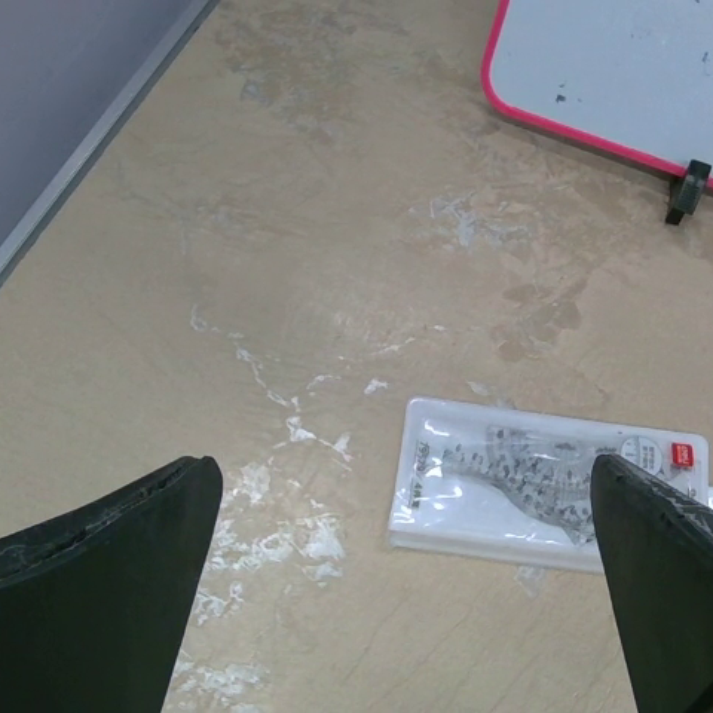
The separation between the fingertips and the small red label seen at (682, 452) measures 25.9 cm.
